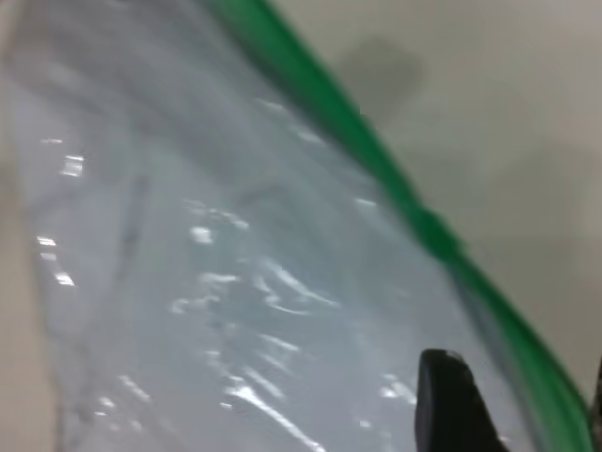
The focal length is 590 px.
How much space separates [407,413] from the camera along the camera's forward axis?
0.681 ft

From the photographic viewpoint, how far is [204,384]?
24.8 cm

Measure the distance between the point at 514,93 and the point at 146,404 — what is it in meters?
0.20

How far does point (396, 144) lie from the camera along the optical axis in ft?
0.85

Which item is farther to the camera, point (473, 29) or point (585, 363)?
point (473, 29)

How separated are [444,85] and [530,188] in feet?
0.23

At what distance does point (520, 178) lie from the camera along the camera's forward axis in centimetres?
22.7

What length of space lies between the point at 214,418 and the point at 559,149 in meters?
0.17

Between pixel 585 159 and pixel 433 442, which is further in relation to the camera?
pixel 585 159

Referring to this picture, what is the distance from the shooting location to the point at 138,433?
0.25 m

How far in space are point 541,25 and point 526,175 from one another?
7.5 centimetres

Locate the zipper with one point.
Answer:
(377, 155)

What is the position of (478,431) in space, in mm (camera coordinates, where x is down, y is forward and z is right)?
(32, 94, 28)

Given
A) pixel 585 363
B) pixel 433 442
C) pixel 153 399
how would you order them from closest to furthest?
pixel 433 442 → pixel 585 363 → pixel 153 399

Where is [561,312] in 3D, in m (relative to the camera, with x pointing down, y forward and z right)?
(0.028, 0.196, 0.085)

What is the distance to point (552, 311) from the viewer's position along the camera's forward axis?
0.649 feet

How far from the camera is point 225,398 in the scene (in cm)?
24.1

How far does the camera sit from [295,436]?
0.726 ft
